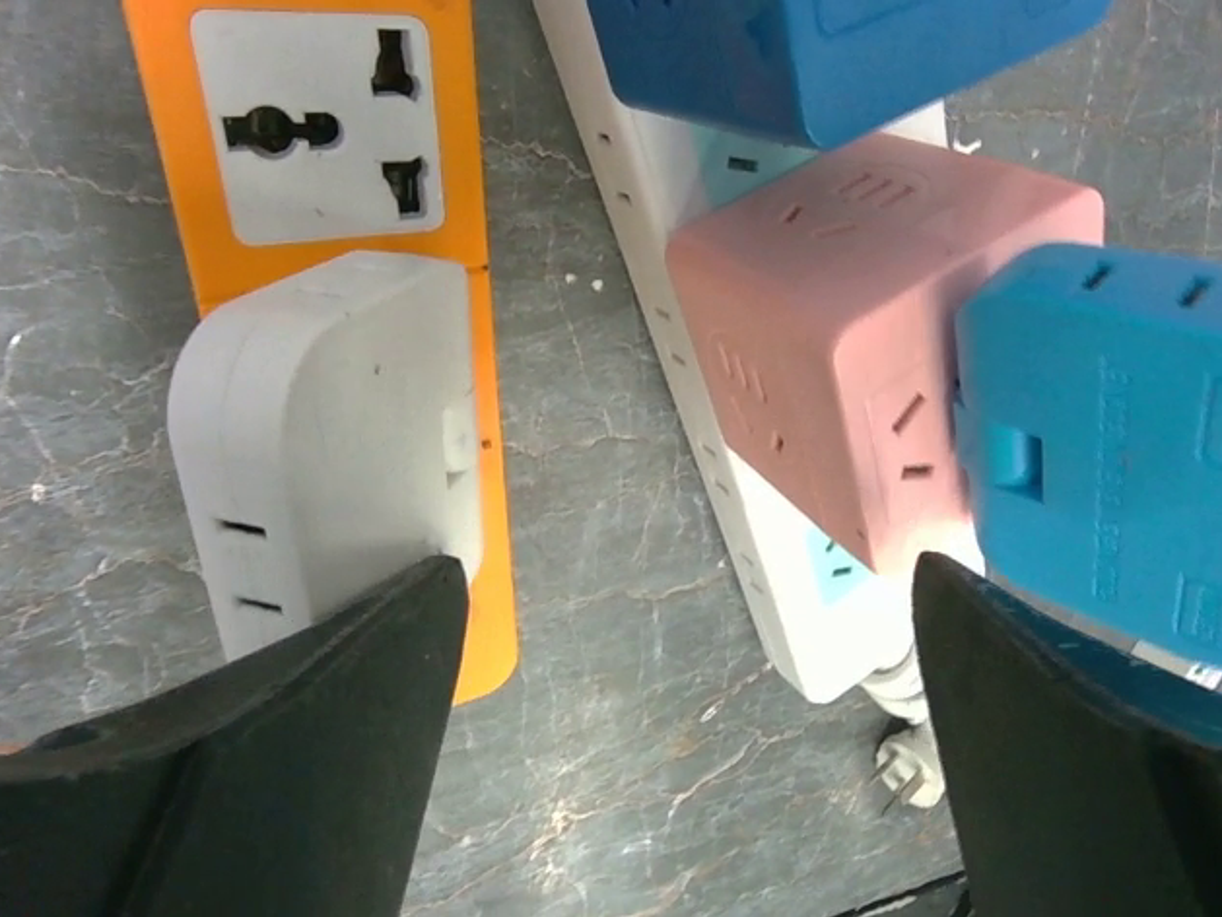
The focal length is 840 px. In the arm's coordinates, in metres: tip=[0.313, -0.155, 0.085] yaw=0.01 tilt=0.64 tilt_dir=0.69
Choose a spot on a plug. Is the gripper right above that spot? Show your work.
Plug: at (1182, 461)
Going straight down, the gripper lands at: (528, 416)
Gap right in the image: about 0.048 m
Gap up in the image: about 0.034 m, ignoring height (the point only appears below the landing spot because of the viewpoint)
Image right, in the arm's axes = (cos(yaw), sin(yaw)) = (cos(0.01), sin(0.01)) = (1.000, 0.010)
Image up, in the arm's axes = (-sin(yaw), cos(yaw)) = (-0.010, 1.000)
Move = gap right * image right + gap up * image up = 0.048 * (1.000, 0.010) + 0.034 * (-0.010, 1.000) = (0.048, 0.034) m
New position = tip + move = (0.313, -0.155) + (0.048, 0.034) = (0.361, -0.121) m
Length of the move = sqrt(0.048^2 + 0.034^2) = 0.059 m
Lined up (within 0.02 m)? 0.059 >= 0.02, so no
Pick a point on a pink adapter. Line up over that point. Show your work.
Pink adapter: at (828, 271)
Going straight down, the gripper lands at: (528, 416)
Gap right in the image: about 0.029 m
Gap up in the image: about 0.050 m
Image right, in the arm's axes = (cos(yaw), sin(yaw)) = (cos(0.01), sin(0.01)) = (1.000, 0.010)
Image up, in the arm's axes = (-sin(yaw), cos(yaw)) = (-0.010, 1.000)
Move = gap right * image right + gap up * image up = 0.029 * (1.000, 0.010) + 0.050 * (-0.010, 1.000) = (0.029, 0.050) m
New position = tip + move = (0.313, -0.155) + (0.029, 0.050) = (0.342, -0.105) m
Length of the move = sqrt(0.029^2 + 0.050^2) = 0.058 m
Lined up already (within 0.02 m)? 0.058 >= 0.02, so no
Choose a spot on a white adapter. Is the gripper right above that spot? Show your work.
White adapter: at (319, 403)
Going straight down, the gripper lands at: (528, 416)
Gap right in the image: about -0.052 m
Gap up in the image: about 0.044 m
Image right, in the arm's axes = (cos(yaw), sin(yaw)) = (cos(0.01), sin(0.01)) = (1.000, 0.010)
Image up, in the arm's axes = (-sin(yaw), cos(yaw)) = (-0.010, 1.000)
Move = gap right * image right + gap up * image up = -0.052 * (1.000, 0.010) + 0.044 * (-0.010, 1.000) = (-0.052, 0.043) m
New position = tip + move = (0.313, -0.155) + (-0.052, 0.043) = (0.261, -0.112) m
Length of the move = sqrt((-0.052)^2 + 0.043^2) = 0.067 m
Lined up (within 0.02 m)? 0.067 >= 0.02, so no
